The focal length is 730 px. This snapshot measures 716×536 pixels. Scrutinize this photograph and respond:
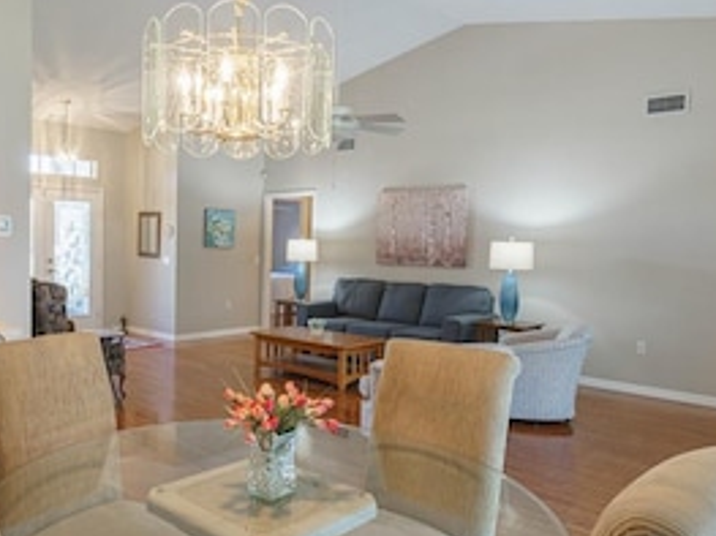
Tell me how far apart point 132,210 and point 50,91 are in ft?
7.43

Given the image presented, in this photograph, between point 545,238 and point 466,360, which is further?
point 545,238

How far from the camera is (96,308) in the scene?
8834mm

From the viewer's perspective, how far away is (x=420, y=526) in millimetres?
2065

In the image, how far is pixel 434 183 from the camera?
310 inches

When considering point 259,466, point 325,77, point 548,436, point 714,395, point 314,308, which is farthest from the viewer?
point 314,308

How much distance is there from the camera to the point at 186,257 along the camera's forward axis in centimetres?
864

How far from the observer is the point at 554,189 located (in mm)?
7186

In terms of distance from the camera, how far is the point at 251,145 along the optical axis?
2.94 meters

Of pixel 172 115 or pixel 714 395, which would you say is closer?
pixel 172 115

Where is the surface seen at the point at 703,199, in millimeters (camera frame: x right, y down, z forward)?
(2715, -527, 6438)

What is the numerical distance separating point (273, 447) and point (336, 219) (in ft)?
22.6

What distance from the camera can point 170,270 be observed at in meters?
8.60

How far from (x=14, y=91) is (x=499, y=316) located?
474cm

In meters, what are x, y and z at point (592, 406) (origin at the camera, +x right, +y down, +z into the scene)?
(1.84, 1.14, 6.22)

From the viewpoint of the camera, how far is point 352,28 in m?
7.02

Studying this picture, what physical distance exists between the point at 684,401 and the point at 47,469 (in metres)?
5.67

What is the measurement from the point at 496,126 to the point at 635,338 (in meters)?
2.36

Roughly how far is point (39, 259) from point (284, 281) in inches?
127

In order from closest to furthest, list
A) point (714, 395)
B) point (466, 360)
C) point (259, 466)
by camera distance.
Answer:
point (259, 466) < point (466, 360) < point (714, 395)

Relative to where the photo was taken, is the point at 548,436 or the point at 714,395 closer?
the point at 548,436

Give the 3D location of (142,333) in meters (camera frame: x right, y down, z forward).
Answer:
(-2.80, 0.85, 9.00)

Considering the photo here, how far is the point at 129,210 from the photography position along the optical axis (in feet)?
29.7
